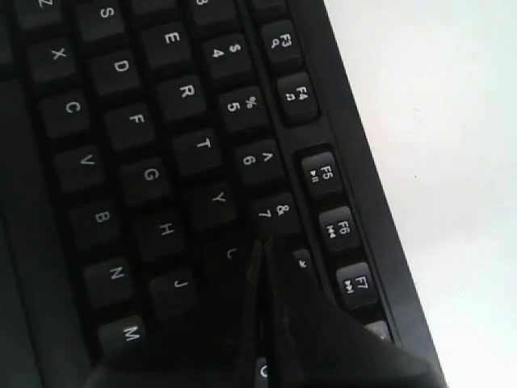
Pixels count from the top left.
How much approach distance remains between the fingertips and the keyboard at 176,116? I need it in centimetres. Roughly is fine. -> 3 cm
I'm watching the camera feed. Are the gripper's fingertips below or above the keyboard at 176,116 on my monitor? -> below
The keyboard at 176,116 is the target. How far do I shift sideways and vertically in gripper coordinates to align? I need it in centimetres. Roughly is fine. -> 3 cm to the left, 5 cm up
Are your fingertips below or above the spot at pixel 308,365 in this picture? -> above
